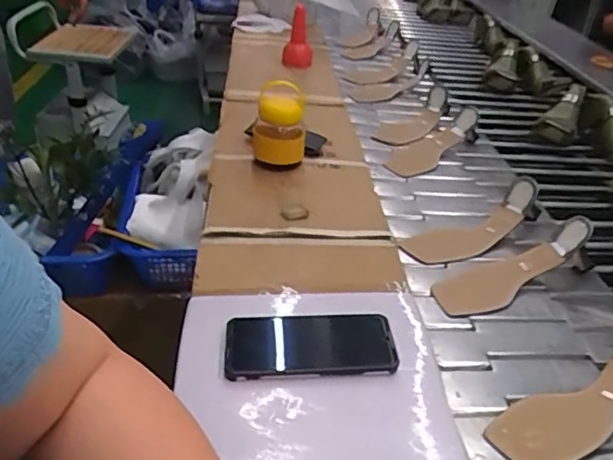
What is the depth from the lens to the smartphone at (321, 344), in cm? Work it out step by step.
Opposite edges: (224, 351), (394, 344)
Physical size across the line of sight: about 16.8 cm
Size in pixels = sqrt((394 - 224)^2 + (351 - 344)^2) = 170 px
Focal length: about 570 px
Depth = focal length * physical size / size in pixels = 570 * 16.8 / 170 = 56.3 cm
